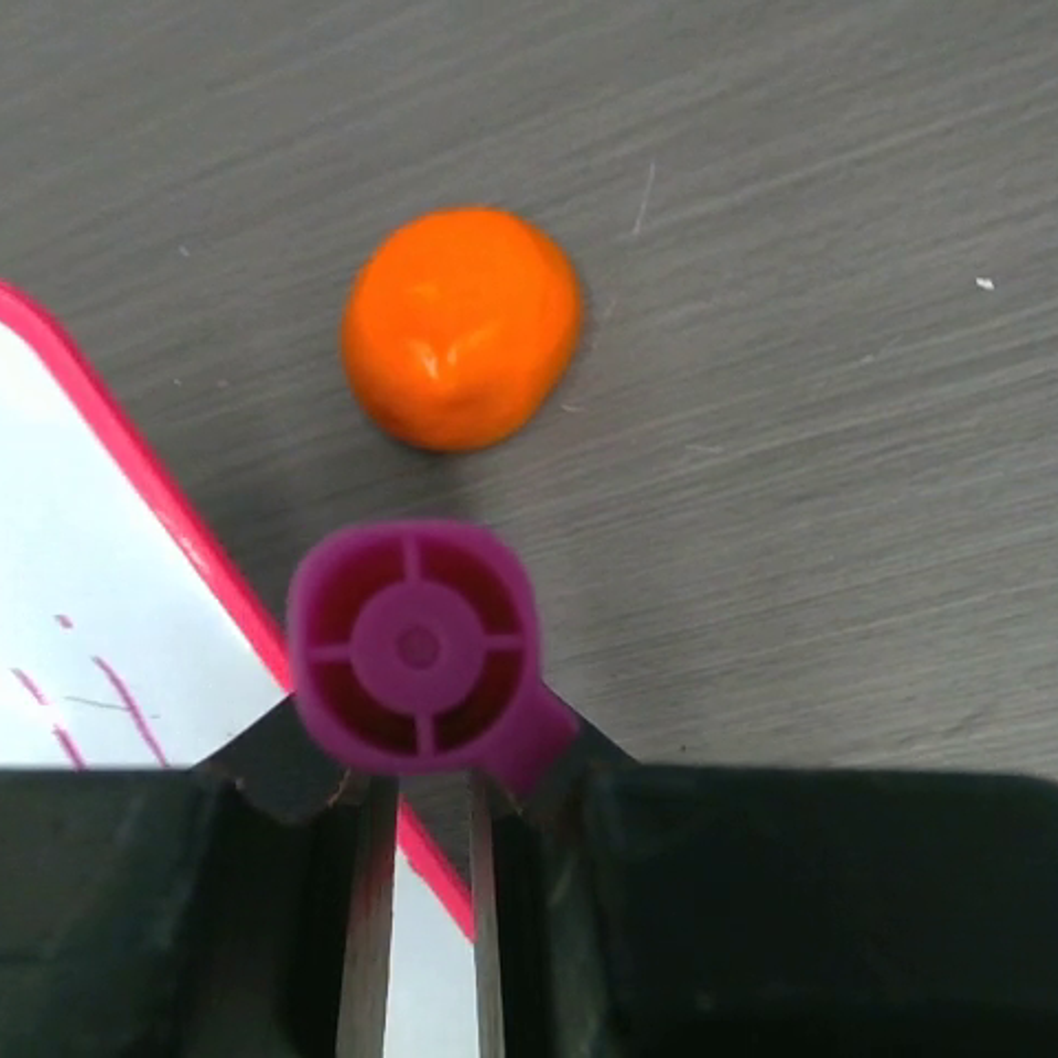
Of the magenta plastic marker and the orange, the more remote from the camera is the orange.
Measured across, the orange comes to 2.9 in.
